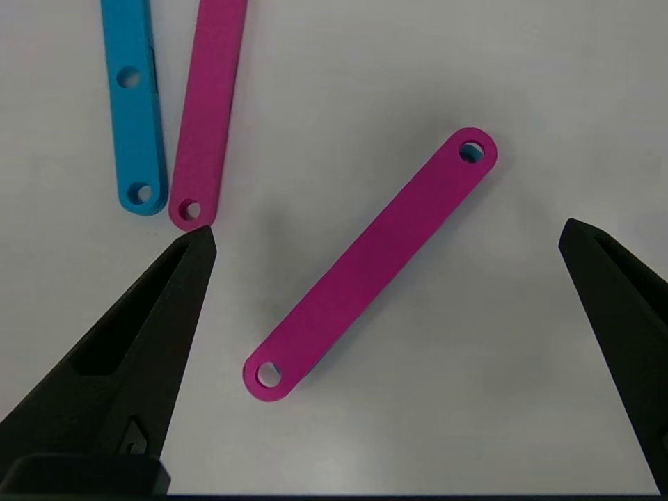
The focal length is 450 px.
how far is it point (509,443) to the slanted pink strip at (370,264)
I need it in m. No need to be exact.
I'd say 0.09 metres.
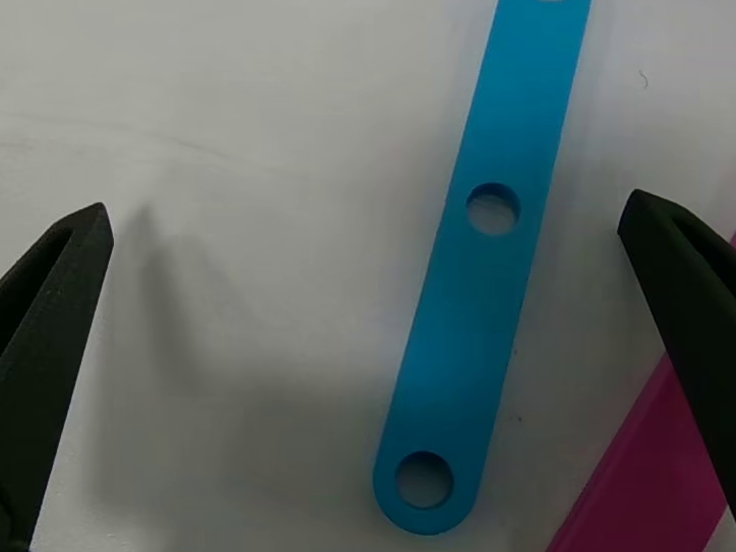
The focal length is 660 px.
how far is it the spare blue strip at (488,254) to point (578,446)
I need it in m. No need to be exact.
I'd say 0.04 metres.
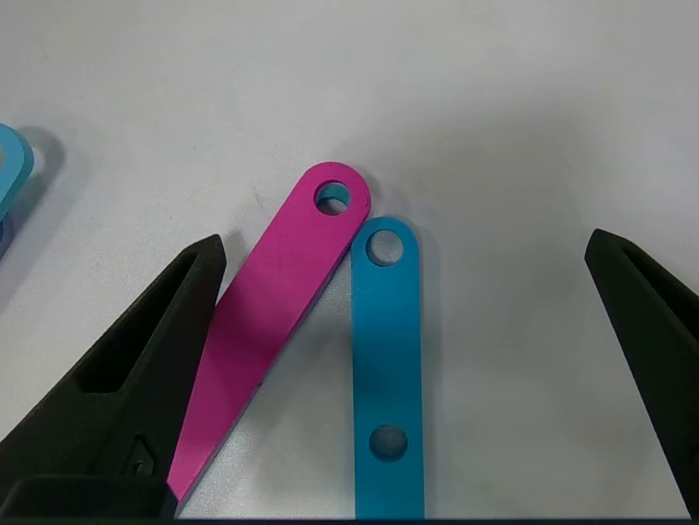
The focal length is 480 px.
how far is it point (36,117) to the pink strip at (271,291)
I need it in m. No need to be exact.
I'd say 0.09 metres.
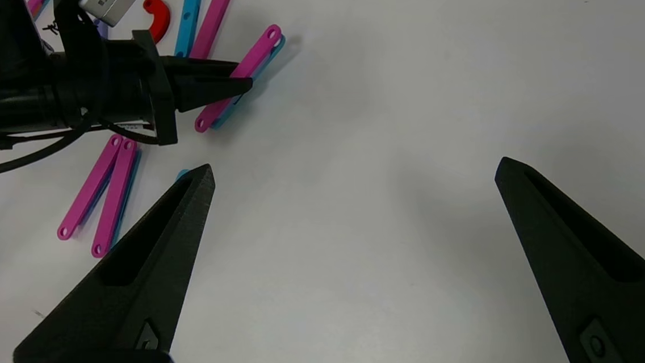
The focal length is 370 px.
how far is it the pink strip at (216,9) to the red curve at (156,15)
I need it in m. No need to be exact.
I'd say 0.09 metres.
